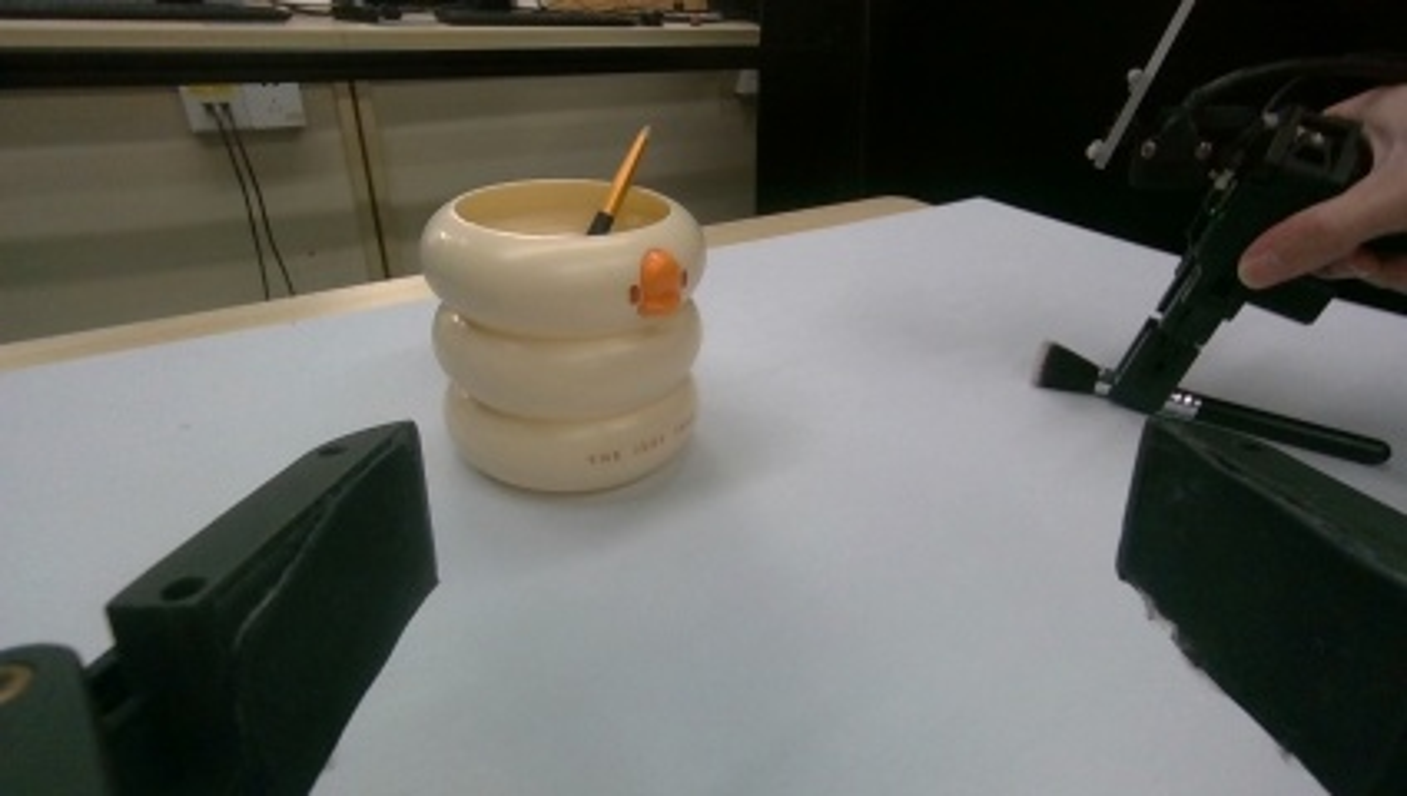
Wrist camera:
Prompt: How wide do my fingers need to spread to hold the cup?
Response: A grasp on the cup requires a jaw opening of about 9.6 cm.

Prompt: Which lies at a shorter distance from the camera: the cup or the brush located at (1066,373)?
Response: Comparing how far the cup and the brush located at (1066,373) are from the camera, the nearer is the cup.

